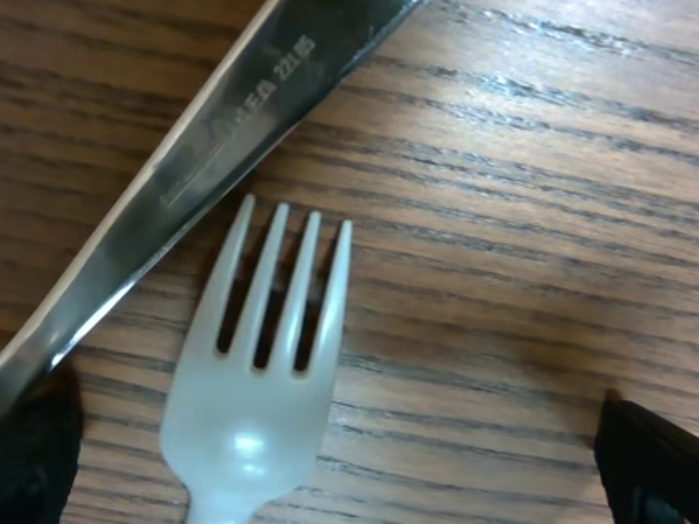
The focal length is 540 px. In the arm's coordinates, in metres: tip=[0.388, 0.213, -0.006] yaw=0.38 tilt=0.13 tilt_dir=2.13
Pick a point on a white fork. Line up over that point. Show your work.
White fork: pixel (246, 414)
Going straight down, the gripper lands at: (335, 418)
Gap right in the image ≈ -0.015 m
Gap up in the image ≈ 0.006 m
Image right, in the arm's axes = (cos(yaw), sin(yaw)) = (cos(0.38), sin(0.38)) = (0.929, 0.371)
Image up, in the arm's axes = (-sin(yaw), cos(yaw)) = (-0.371, 0.929)
Move = gap right · image right + gap up · image up = -0.015 · (0.929, 0.371) + 0.006 · (-0.371, 0.929) = (-0.016, 0.000) m
New position = tip + move = (0.388, 0.213) + (-0.016, 0.000) = (0.372, 0.213) m
Distance to move = √((-0.016)² + 0.000²) = 0.016 m
Lined up to begin with (within 0.02 m)? 0.016 < 0.02, so yes
